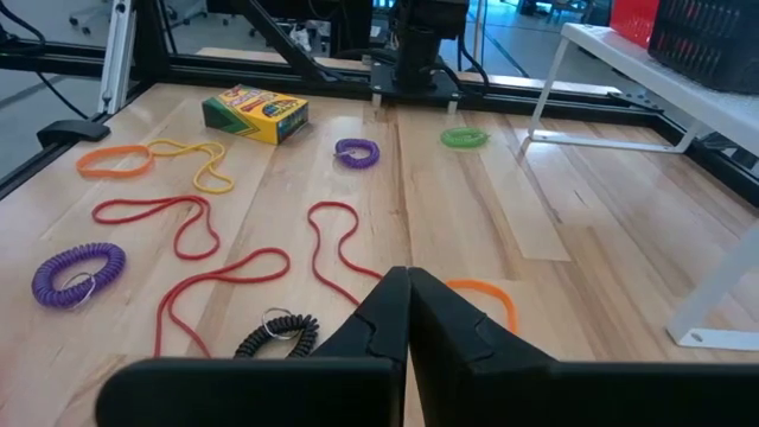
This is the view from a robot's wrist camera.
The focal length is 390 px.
Imagine wiping the image blank with a sideways stroke beginning at the right border. Does the red basket at (x=625, y=19) vanish ahead of the centre point?
Answer:
yes
If arms enter from the left and right edges of the photo and the nearer arm always does the grasp, should the right arm take the black basket at (x=705, y=39)?
Answer:
yes
